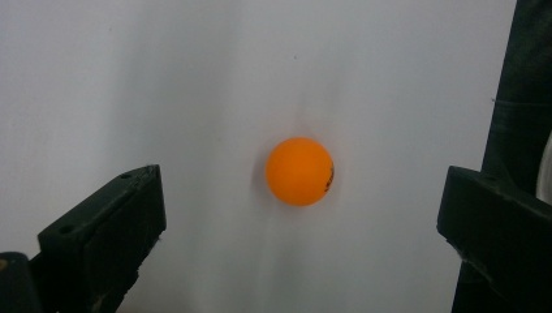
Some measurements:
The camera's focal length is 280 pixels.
Could you tell me whether the orange ball located at (x=300, y=163) would fit into a gap 90 millimeters wide?
Answer: yep
